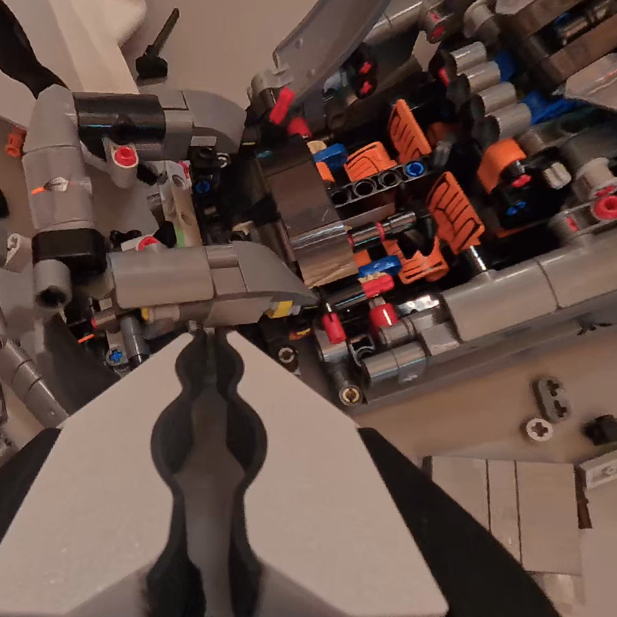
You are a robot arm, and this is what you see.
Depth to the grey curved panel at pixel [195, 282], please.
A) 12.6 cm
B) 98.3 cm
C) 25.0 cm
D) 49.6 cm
A)
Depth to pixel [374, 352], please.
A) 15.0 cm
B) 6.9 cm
A)
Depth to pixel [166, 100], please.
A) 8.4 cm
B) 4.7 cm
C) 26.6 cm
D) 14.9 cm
D)
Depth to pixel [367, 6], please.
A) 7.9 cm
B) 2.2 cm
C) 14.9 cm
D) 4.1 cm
C)
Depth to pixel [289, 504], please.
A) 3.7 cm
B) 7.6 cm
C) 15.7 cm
B)
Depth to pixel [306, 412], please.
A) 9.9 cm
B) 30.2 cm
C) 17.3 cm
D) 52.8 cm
A)
